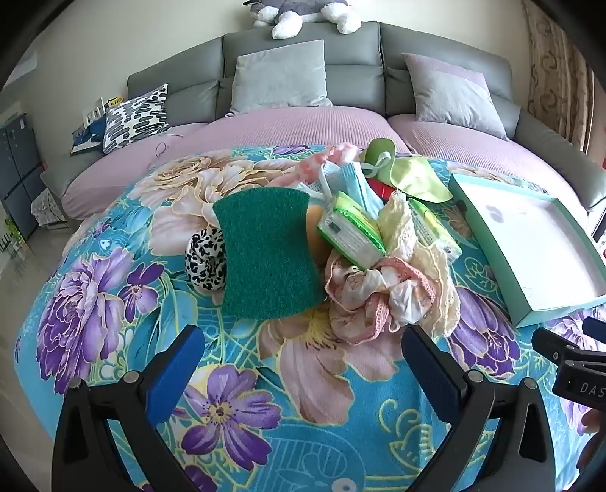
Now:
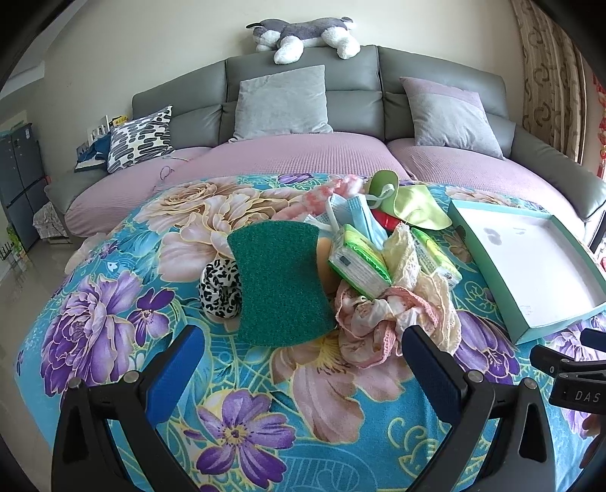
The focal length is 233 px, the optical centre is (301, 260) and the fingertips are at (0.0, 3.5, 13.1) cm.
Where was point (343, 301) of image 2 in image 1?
[334, 272]
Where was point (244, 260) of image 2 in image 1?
[229, 228]
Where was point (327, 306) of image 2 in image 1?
[316, 276]
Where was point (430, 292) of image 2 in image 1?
[427, 265]
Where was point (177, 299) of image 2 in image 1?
[167, 273]
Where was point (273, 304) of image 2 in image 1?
[259, 274]
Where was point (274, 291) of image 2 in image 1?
[260, 260]
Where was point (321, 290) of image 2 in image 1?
[310, 260]
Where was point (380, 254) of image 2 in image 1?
[374, 223]
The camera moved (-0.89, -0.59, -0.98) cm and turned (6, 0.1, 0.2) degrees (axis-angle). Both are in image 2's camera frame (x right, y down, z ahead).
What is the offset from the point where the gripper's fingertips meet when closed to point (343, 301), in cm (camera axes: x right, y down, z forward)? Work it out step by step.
Same point in image 1: (334, 272)
Lens distortion: small
Without the rotation = (334, 272) rotated by (-6, -0.1, -0.2) degrees = (334, 297)
Disparity in x = 334 - 343 = -9 px, too small to triangulate
Depth ≈ 16.8 cm
Right of the camera = (x - centre x) · depth / focal length = (343 - 301) · 16.8 / 233 = 3.0 cm
Down from the camera = (y - centre y) · depth / focal length = (301 - 260) · 16.8 / 233 = 3.0 cm
From the fingertips = (right, down, depth) - fingertips = (3.0, 3.0, 16.8) - (0.0, 3.5, 13.1) = (3.0, -0.5, 3.7) cm
Is that point where the fingertips would close? no
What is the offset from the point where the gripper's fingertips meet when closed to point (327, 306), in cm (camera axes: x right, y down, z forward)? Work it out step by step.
Same point in image 1: (316, 276)
Lens distortion: small
Without the rotation = (316, 276) rotated by (-6, -0.1, -0.2) degrees = (316, 301)
Disparity in x = 316 - 327 = -11 px
Pixels from centre = 316 - 301 = 15 px
Depth = (focal length · move right - pixels from centre · move ahead) / disparity = (233 · (-0.89) - 15 · (-0.98)) / (-11) = (-207.37 - (-14.7)) / (-11) = -192.67 / (-11) = 17.5 cm
Right of the camera = (x - centre x) · depth / focal length = (327 - 301) · 17.5 / 233 = 2.0 cm
Down from the camera = (y - centre y) · depth / focal length = (306 - 260) · 17.5 / 233 = 3.5 cm
From the fingertips = (right, down, depth) - fingertips = (2.0, 3.5, 17.5) - (0.0, 3.5, 13.1) = (2.0, 0.0, 4.4) cm
Is that point where the fingertips would close? no
